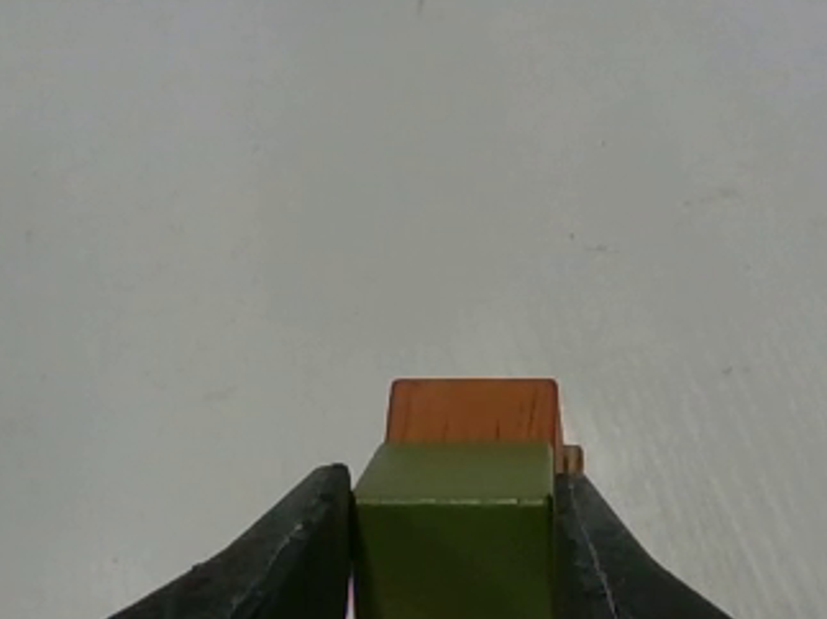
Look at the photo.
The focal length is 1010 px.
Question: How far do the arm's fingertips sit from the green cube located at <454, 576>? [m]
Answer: roughly 0.012 m

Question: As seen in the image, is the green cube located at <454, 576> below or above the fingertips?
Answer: The green cube located at <454, 576> appears below the fingertips in the image.

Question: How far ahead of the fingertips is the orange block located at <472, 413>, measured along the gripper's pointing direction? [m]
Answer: It's 0.024 m.

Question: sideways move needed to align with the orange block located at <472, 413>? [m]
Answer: Maybe 0.003 m to the right.

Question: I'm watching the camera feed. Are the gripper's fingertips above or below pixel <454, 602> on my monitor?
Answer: The gripper's fingertips appear above pixel <454, 602> in the 2D image.

